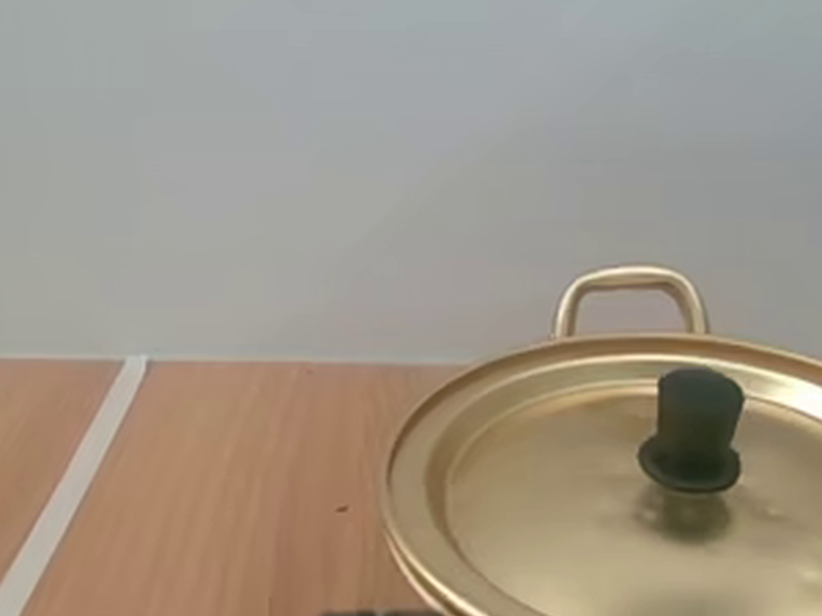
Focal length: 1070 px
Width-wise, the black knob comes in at 2.1cm.
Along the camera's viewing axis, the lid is 27.0cm out.
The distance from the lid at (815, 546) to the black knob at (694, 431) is 4.2cm.
